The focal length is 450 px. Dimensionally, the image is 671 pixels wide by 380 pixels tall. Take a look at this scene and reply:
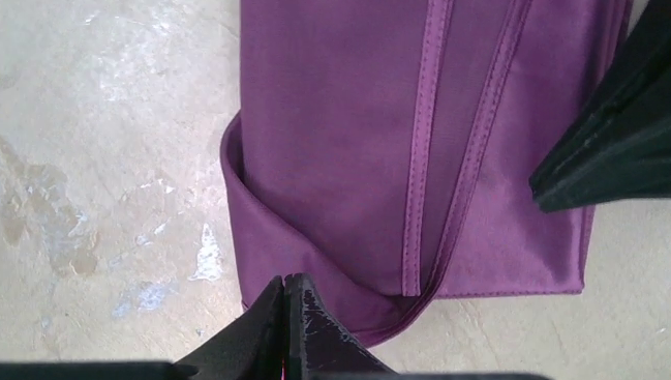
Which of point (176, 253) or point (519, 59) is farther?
point (176, 253)

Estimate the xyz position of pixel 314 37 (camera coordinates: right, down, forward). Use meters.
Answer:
(-0.008, -0.060, 0.178)

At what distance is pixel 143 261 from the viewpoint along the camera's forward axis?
21.1cm

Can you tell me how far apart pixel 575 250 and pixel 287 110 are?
0.144m

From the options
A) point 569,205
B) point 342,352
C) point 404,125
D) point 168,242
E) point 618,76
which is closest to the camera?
point 342,352

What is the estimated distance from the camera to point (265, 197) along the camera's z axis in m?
0.192

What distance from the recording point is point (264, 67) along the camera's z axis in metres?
0.180

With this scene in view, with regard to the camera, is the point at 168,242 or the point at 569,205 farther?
the point at 168,242

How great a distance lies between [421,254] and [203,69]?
0.405ft

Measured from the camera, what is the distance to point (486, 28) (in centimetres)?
17.8

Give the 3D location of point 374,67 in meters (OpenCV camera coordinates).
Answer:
(0.016, -0.049, 0.182)

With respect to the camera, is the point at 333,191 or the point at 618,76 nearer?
the point at 618,76

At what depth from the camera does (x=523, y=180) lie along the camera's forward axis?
195 millimetres

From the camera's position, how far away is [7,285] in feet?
0.705

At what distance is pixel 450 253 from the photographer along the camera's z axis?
198mm

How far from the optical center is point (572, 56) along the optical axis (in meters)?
0.182

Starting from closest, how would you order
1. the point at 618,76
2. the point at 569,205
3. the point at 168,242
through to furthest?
the point at 618,76 < the point at 569,205 < the point at 168,242

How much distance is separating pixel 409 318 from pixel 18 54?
0.208 metres

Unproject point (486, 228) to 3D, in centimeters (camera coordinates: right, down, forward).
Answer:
(6.7, 1.7, 20.1)

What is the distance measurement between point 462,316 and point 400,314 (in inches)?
1.40

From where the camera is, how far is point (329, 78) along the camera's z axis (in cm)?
18.2

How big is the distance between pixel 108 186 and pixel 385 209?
0.418 feet

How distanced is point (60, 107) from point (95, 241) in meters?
0.064
